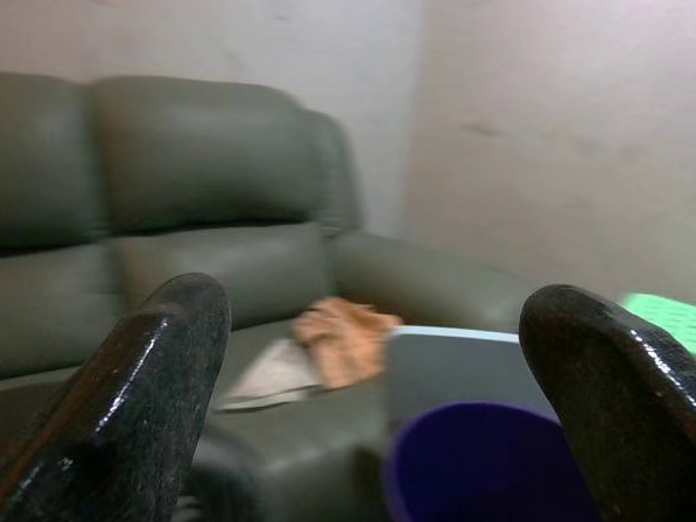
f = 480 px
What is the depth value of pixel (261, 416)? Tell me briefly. The camera is 822 mm from pixel (261, 416).
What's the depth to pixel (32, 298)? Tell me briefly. Looks like 879 mm.
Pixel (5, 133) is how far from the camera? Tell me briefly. 856 mm from the camera.
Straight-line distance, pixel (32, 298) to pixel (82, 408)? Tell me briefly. Somewhere around 997 mm.
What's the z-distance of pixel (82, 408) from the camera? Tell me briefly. It's roughly 57 mm from the lens.
